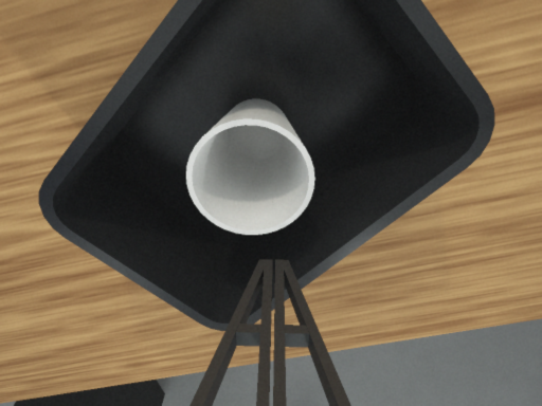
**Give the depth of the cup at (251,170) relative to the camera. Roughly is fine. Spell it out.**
Ten inches

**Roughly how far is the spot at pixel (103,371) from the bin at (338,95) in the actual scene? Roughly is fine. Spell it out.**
Fifteen inches

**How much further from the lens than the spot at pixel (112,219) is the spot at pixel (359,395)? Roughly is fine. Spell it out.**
Fifty-nine inches

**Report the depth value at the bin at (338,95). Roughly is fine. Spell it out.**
Ten inches

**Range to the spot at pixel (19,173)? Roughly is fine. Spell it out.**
Eleven inches

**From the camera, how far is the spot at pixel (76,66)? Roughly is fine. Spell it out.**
Ten inches

